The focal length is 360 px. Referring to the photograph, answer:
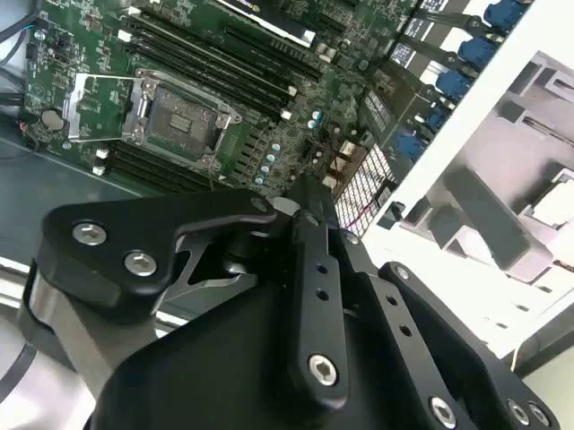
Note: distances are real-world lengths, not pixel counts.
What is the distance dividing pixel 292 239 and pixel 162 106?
274mm

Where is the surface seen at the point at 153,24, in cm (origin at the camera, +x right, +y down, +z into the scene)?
(-11.0, -15.8, 29.4)

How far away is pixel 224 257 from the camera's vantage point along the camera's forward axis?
0.353 feet

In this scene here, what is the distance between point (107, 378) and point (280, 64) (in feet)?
0.975

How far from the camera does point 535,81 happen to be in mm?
310

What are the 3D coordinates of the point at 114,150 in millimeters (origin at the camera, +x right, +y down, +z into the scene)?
(-171, -63, 353)

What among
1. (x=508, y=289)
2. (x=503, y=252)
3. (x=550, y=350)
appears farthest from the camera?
(x=550, y=350)

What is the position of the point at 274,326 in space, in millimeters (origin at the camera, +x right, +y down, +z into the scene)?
(-2, 25, 78)

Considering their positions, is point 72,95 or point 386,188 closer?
point 386,188

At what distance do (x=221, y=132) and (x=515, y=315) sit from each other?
0.465 meters

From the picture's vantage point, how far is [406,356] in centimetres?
7.5

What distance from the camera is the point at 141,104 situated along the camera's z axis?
0.326 m

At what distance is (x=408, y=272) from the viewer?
0.119 m

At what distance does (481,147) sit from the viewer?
0.357 metres

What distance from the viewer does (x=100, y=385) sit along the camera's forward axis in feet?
0.207

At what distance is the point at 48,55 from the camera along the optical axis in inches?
12.31

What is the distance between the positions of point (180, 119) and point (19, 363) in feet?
1.060

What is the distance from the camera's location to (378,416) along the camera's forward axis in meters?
0.067

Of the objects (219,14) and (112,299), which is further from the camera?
(219,14)

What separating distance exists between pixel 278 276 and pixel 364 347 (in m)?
0.032

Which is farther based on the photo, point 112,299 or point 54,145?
point 54,145

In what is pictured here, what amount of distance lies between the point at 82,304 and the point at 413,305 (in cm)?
8.7

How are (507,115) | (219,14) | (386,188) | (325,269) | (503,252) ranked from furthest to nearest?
(507,115) → (219,14) → (503,252) → (386,188) → (325,269)
